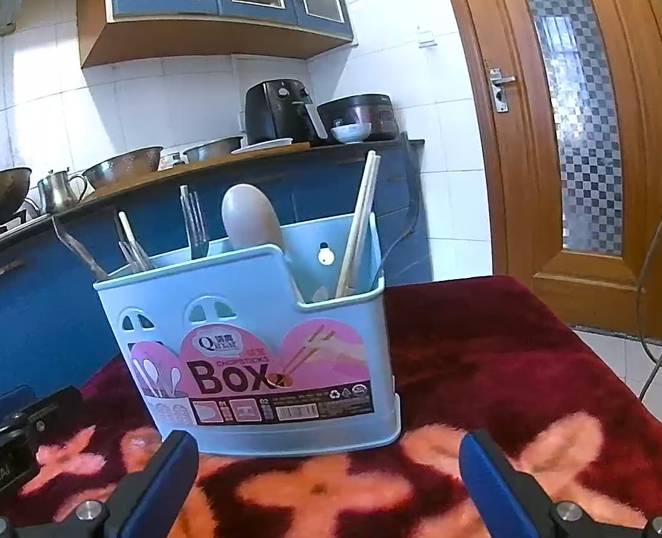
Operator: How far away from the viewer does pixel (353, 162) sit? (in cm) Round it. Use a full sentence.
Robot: The distance between the lens and pixel (353, 162) is 121 cm.
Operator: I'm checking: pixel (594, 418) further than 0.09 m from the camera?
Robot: Yes
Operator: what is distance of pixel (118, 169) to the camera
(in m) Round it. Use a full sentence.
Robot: Pixel (118, 169) sits 0.77 m from the camera.
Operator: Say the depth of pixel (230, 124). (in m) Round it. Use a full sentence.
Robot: Measured from the camera, pixel (230, 124) is 1.43 m away.
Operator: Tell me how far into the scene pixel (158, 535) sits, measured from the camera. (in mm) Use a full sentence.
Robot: The z-distance from the camera to pixel (158, 535) is 68 mm.
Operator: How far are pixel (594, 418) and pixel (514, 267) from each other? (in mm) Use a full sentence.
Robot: The actual distance between pixel (594, 418) and pixel (514, 267) is close to 1378 mm.
